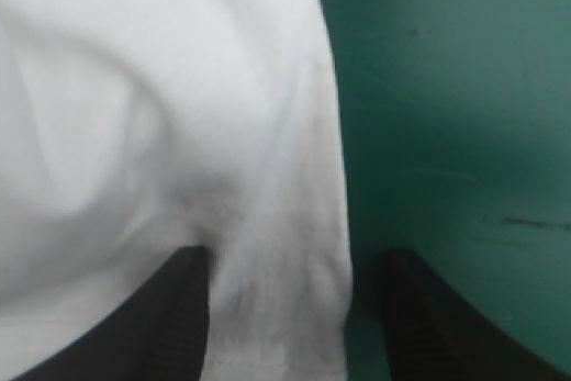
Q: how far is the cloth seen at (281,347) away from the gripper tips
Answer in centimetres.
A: 1.4 centimetres
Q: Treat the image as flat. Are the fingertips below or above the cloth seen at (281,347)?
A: above
